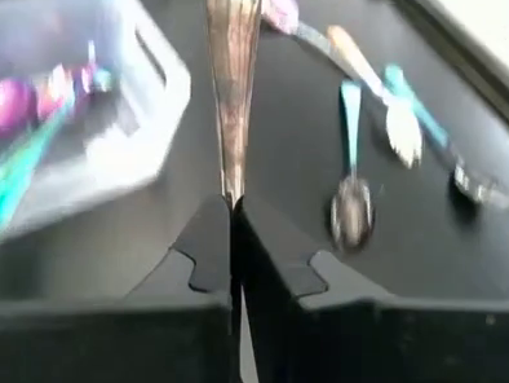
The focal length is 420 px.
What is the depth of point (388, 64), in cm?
42.8
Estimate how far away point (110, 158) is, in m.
0.264
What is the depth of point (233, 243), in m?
0.083
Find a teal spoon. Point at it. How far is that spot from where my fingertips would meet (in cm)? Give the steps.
Where the fingertips would meet: pixel (235, 224), depth ≈ 10.9 cm
Teal spoon: pixel (478, 186), depth ≈ 32.9 cm
Ahead = object depth − fingertip depth = 32.9 − 10.9 = 22.0 cm
Right of the fingertips ≈ 21.4 cm
Down from the fingertips ≈ 0.8 cm
Straight-line distance = √(ahead² + right² + down²) = √(22.0² + 21.4² + 0.8²) = 30.7 cm
